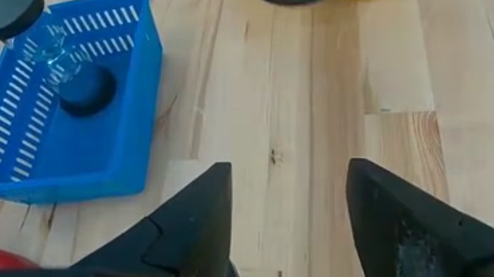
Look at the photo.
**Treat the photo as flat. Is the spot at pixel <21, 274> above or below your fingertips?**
below

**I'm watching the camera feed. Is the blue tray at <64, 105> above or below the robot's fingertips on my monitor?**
above

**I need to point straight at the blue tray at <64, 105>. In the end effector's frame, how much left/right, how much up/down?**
15.6 cm to the left, 5.9 cm down

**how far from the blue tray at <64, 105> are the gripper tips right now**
27.0 cm

